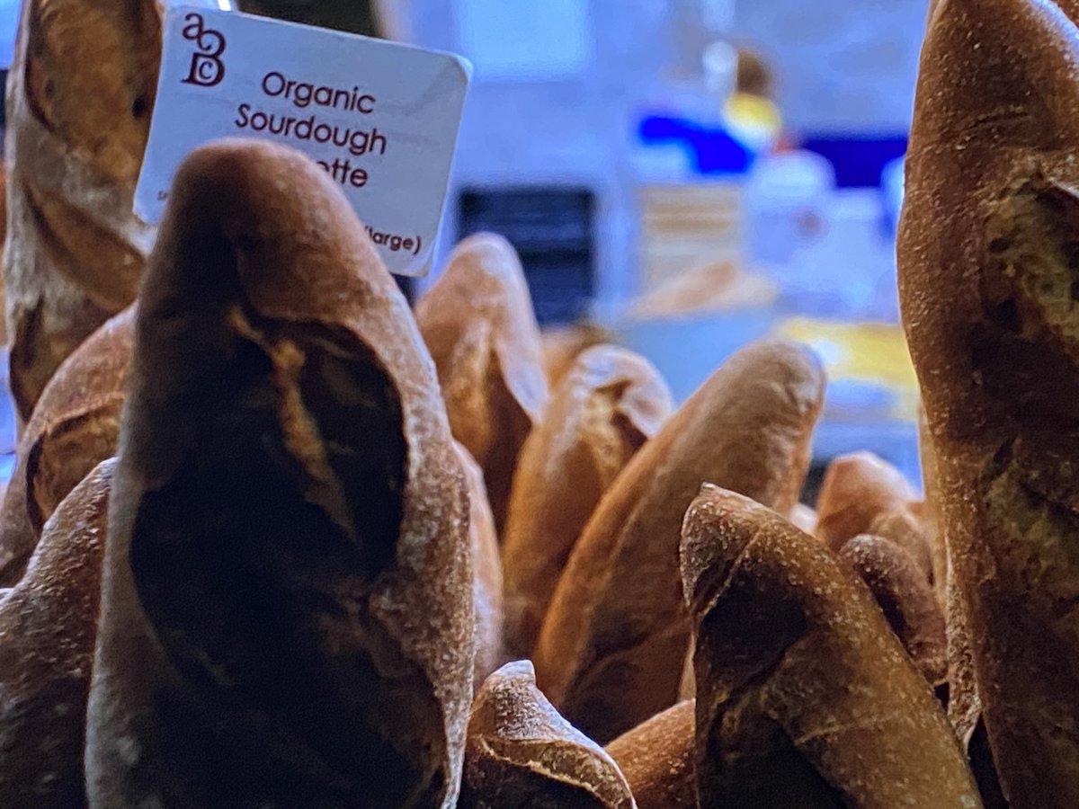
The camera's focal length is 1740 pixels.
> Can u tell how long the bakery logo located at (204, 53) is
A rough figure will do.
Approximately 2 cm.
